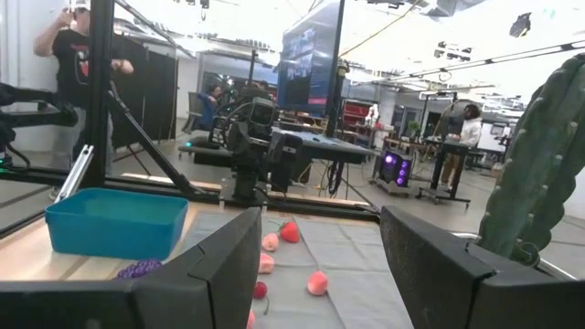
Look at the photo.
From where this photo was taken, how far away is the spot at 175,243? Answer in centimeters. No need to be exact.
50 cm
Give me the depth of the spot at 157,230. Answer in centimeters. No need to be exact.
45 cm
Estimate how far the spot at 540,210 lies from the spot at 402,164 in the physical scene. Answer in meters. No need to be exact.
4.59 m
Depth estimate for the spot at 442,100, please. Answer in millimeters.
4683 mm
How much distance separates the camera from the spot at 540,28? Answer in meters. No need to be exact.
3.80 m
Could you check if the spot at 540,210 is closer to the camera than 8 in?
no
